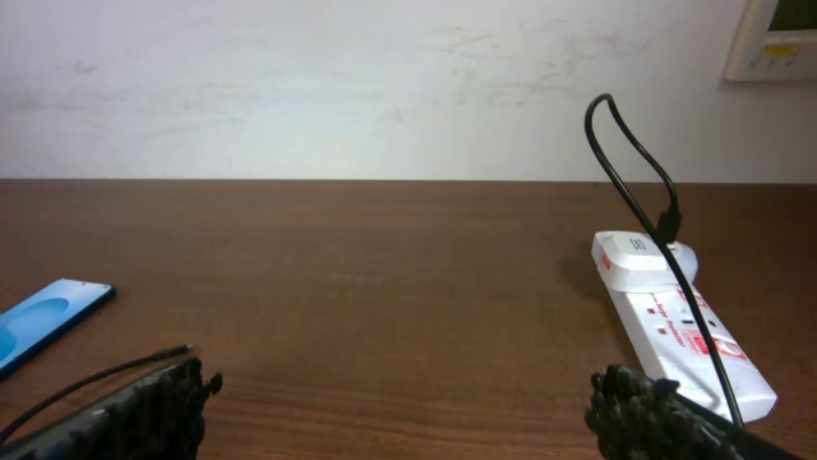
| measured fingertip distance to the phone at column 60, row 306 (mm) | 438 |
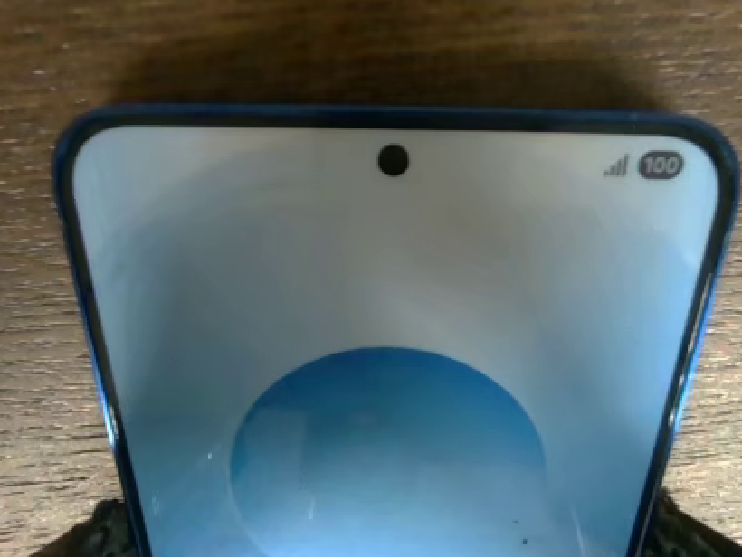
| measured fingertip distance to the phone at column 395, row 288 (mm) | 49 |
